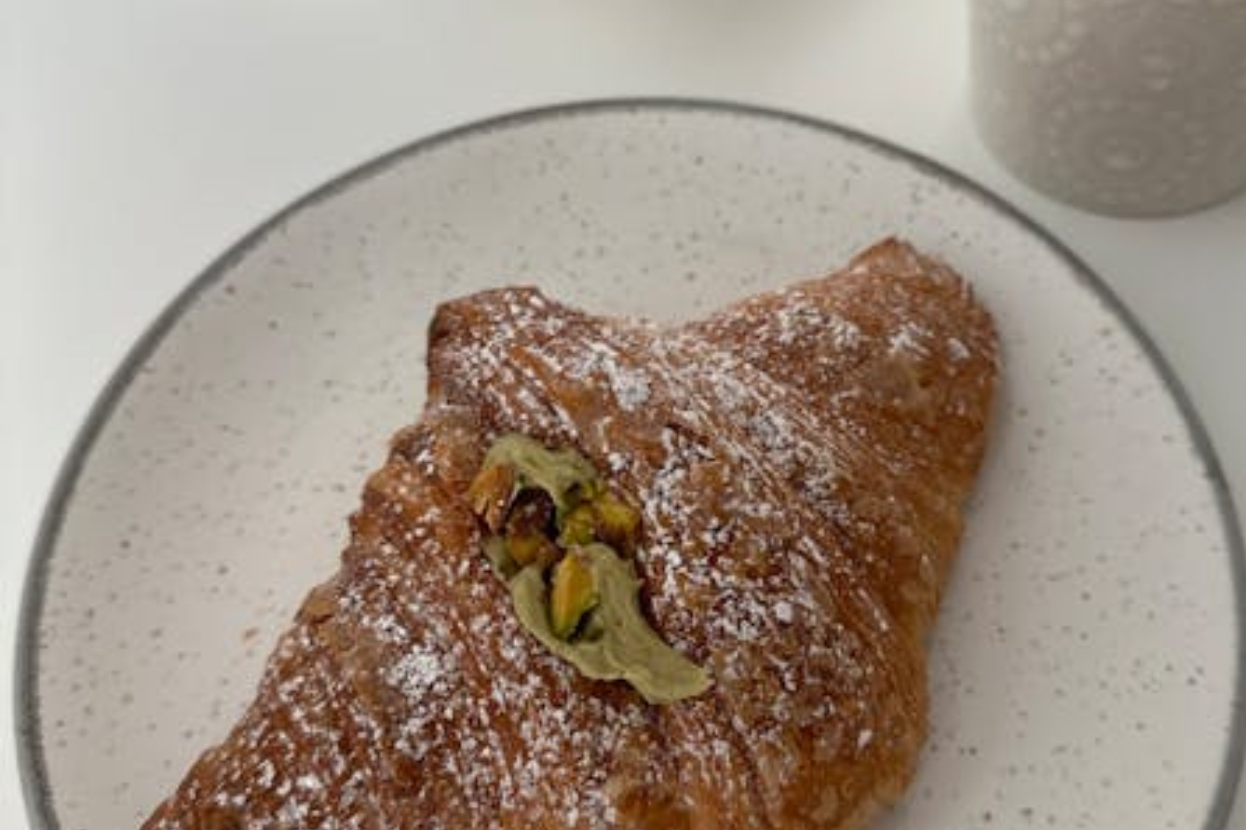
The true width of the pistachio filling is 2.4 cm.
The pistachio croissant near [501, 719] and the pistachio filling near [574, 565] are 2.7 cm apart.
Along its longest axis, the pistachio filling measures 5.0 cm.
